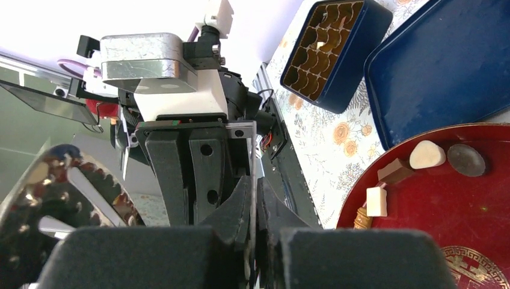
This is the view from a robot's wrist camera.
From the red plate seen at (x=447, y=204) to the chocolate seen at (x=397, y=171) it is 59 mm.
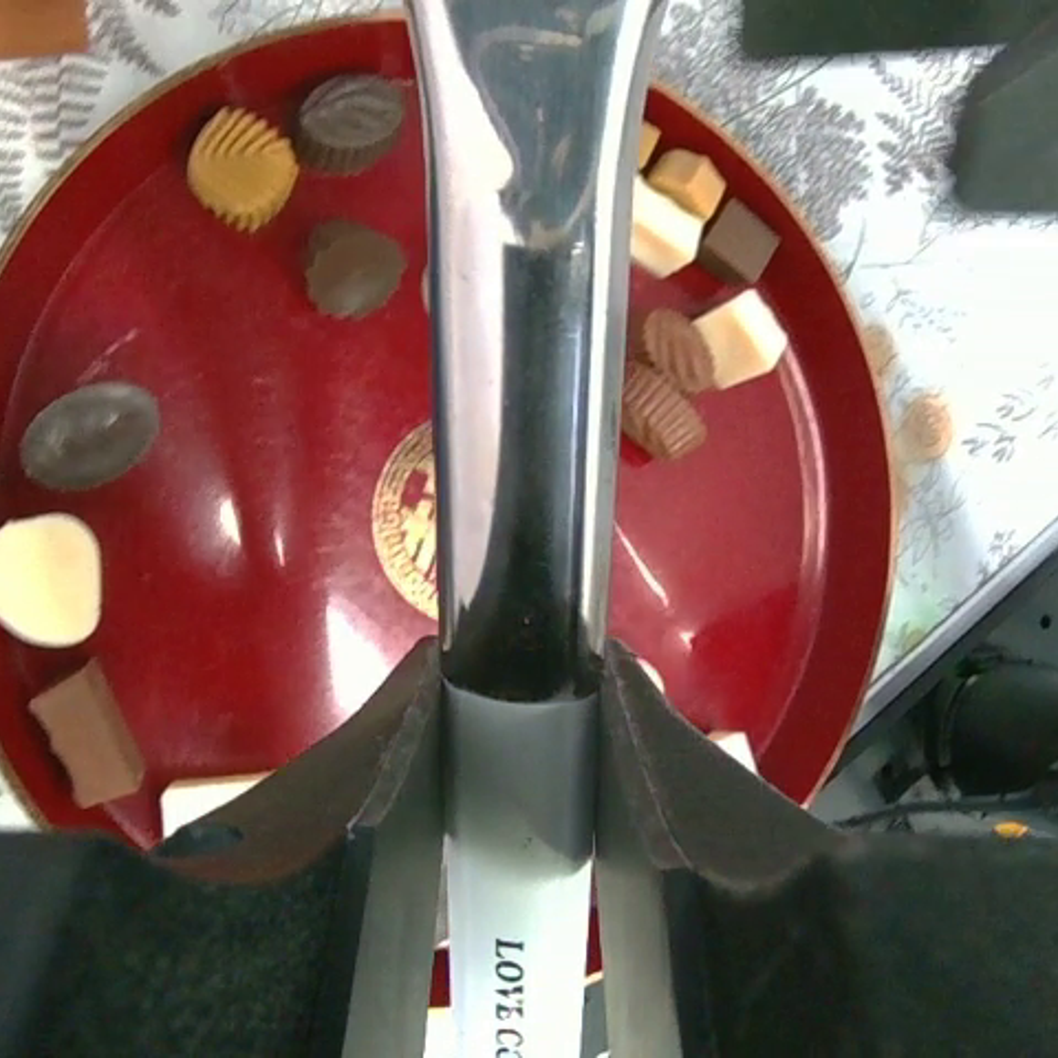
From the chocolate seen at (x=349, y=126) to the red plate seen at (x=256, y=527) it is 122 mm.
